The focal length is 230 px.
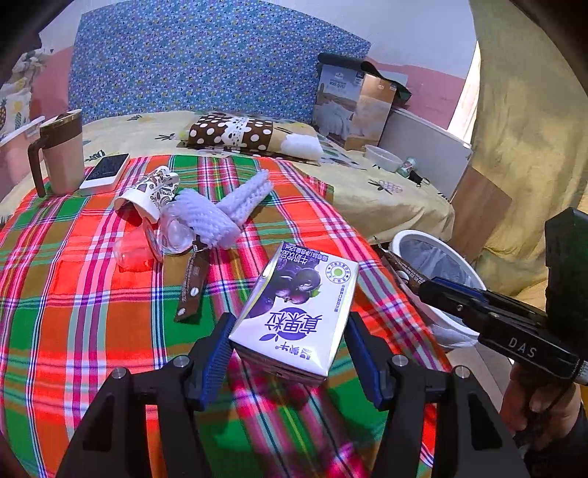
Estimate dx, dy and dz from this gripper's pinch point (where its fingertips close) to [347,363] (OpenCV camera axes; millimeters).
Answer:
(46, 51, 38)

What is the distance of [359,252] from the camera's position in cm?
28.6

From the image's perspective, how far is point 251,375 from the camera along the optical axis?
14.5 cm

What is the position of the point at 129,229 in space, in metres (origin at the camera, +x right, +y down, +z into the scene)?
(-0.185, -0.033, 0.210)

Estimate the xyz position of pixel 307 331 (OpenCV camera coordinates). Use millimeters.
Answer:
(7, 34, 100)

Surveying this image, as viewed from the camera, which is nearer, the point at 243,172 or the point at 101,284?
the point at 101,284

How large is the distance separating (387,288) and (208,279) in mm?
197

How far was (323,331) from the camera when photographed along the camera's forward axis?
0.327ft

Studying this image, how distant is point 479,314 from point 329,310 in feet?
0.328

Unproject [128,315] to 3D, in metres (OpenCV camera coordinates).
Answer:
(-0.133, 0.047, 0.145)

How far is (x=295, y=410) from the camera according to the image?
0.129 meters

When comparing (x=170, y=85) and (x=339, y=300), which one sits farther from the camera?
(x=170, y=85)

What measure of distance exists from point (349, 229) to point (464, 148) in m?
1.063

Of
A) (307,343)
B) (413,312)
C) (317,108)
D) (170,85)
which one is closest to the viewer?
(307,343)

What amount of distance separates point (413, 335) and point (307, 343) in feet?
0.558

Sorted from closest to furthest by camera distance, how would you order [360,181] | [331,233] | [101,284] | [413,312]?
[101,284] → [413,312] → [331,233] → [360,181]

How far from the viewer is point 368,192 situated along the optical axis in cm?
70.7

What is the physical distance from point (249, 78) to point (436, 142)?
113.9 cm

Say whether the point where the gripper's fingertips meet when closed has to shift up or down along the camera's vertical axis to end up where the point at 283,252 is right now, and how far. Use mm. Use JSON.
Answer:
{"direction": "up", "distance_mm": 38}

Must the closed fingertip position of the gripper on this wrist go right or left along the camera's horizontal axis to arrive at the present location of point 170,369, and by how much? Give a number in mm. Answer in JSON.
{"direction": "left", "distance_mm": 45}

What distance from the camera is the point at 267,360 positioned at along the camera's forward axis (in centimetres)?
9.6

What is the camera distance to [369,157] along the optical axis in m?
1.100

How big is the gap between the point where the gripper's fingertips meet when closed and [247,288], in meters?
0.083

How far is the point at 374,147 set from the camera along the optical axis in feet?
3.808

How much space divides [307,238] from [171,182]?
7.49 inches

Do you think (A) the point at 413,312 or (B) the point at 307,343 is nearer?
(B) the point at 307,343

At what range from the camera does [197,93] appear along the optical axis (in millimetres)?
970
